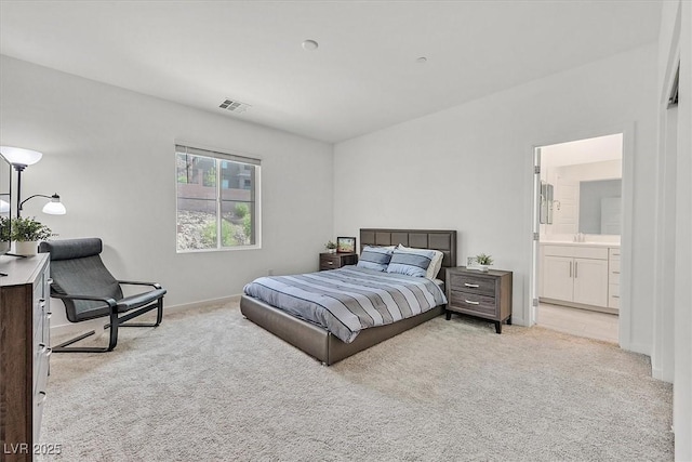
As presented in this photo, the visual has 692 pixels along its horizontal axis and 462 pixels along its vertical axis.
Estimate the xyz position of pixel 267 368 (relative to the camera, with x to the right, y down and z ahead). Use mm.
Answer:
(-655, 1147, 2482)

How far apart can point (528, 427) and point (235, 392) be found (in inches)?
75.1

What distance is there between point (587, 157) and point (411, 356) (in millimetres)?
4428

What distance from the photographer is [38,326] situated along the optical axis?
5.16 ft

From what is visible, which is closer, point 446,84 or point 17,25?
point 17,25

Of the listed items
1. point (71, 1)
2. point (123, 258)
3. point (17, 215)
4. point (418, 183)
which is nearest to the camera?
point (71, 1)

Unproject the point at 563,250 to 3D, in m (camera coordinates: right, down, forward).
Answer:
(3.25, 0.29, 4.43)

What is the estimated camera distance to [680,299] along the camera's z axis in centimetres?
127

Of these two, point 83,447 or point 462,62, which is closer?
point 83,447

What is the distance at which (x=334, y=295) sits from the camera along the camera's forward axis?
9.39ft

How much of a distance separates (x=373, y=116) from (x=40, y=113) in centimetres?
395

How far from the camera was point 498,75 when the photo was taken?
3301 millimetres

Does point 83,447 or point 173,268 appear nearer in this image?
point 83,447

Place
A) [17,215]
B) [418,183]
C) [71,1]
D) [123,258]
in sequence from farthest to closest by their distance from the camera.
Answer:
1. [418,183]
2. [123,258]
3. [17,215]
4. [71,1]

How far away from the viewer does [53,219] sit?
323cm

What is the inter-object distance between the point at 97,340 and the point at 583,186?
6.88 metres

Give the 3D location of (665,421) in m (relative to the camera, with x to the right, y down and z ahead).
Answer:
(1.92, 1.15, 1.79)

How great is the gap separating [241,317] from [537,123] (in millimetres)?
4264

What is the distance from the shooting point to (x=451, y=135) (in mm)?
4195

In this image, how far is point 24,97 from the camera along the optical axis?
306cm

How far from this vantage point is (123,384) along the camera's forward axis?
2.22m

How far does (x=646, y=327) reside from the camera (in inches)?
109

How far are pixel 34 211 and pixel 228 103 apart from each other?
2.45 m
